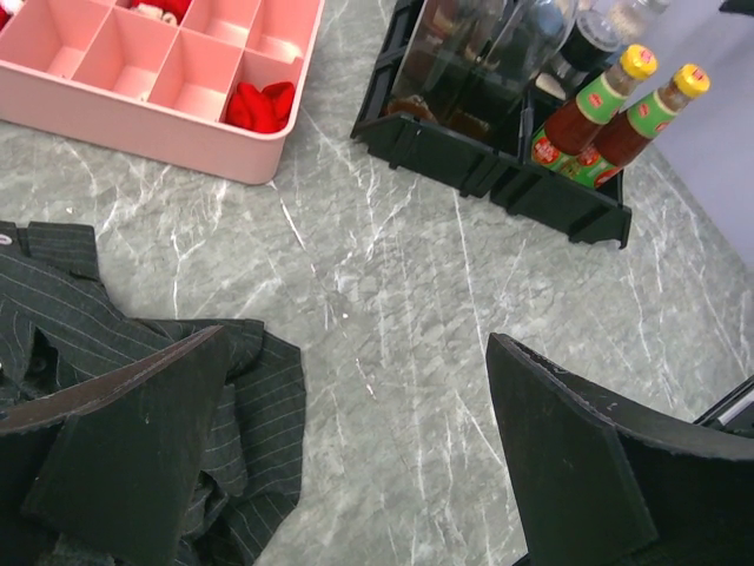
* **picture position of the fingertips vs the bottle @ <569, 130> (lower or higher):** lower
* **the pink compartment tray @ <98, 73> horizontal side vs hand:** left
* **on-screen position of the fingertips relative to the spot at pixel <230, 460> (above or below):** above
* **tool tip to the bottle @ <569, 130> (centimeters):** 42.1
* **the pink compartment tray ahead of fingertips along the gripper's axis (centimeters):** 32.9
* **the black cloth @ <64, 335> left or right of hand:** left
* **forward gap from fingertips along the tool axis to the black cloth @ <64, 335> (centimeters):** 6.6
